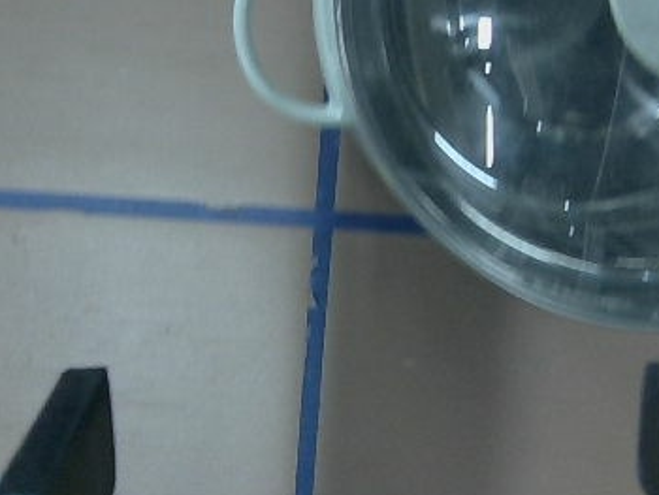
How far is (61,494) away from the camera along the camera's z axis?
0.387ft

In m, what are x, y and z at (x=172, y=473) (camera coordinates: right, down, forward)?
(-0.085, 0.121, 0.486)

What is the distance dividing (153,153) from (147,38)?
0.058 meters

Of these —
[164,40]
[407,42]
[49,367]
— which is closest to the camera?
[407,42]

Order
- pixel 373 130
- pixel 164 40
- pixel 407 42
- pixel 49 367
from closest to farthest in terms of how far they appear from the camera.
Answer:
1. pixel 373 130
2. pixel 407 42
3. pixel 164 40
4. pixel 49 367

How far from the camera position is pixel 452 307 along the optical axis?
0.466 m

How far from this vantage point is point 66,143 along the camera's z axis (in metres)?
0.441

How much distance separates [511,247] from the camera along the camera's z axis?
1.069ft

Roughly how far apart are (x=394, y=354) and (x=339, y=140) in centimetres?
11.7

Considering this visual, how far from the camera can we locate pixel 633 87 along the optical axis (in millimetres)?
386

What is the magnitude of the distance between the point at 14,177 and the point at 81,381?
0.336 m

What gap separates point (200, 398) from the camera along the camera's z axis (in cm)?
47.5

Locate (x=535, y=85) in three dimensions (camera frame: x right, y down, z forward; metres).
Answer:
(0.092, -0.072, 0.390)

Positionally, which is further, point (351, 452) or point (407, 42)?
point (351, 452)

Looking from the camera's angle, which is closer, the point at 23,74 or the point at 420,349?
the point at 23,74

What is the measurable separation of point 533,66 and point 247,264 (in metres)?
0.175

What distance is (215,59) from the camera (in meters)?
0.433

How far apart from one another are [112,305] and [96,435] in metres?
0.335

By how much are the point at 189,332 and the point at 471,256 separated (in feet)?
0.651

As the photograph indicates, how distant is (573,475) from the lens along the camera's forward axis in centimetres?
48.9

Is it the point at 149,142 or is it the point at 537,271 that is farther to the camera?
the point at 149,142

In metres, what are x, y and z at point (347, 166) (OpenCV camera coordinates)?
(0.009, -0.041, 0.447)

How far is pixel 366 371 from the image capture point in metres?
0.473
